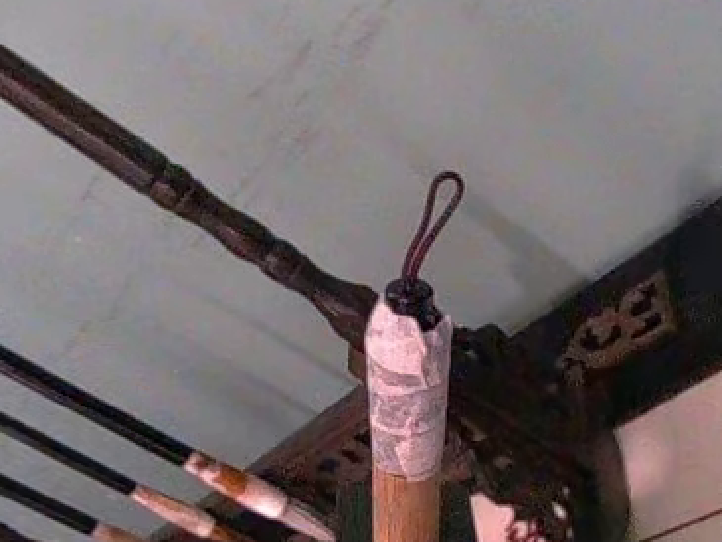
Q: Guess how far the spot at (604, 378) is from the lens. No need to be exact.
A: 34 centimeters
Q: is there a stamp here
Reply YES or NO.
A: NO
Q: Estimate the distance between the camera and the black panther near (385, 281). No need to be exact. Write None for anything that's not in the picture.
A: None
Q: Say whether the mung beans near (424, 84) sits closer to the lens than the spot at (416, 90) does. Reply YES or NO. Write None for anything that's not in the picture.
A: None
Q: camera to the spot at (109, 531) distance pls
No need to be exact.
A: 35 centimeters
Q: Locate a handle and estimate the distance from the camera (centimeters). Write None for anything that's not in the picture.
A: (408, 519), 15 centimeters
